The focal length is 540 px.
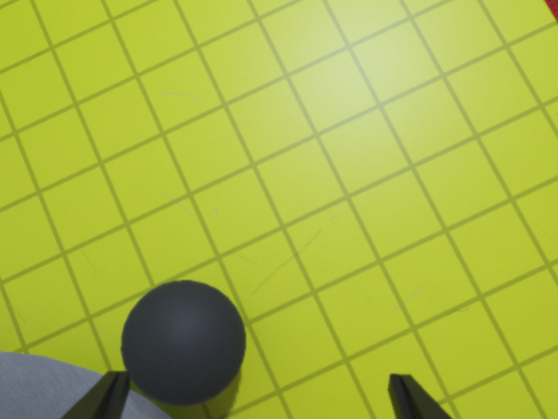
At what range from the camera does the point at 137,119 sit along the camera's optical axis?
0.681ft

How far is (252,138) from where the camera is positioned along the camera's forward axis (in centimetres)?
20.4

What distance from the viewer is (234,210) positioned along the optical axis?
0.655 feet

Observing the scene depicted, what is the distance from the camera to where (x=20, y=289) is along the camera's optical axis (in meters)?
0.20

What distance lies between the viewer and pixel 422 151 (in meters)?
0.20

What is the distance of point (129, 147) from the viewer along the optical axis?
0.21 meters

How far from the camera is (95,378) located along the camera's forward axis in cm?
17.4

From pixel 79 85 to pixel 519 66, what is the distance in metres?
0.17

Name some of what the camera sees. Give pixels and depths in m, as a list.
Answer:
- ball (183, 343): 0.153 m

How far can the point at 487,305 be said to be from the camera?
0.19 meters

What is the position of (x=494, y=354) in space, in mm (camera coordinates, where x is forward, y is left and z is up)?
(187, -74, -50)

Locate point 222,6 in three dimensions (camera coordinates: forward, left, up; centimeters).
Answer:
(21.5, 2.2, 8.0)
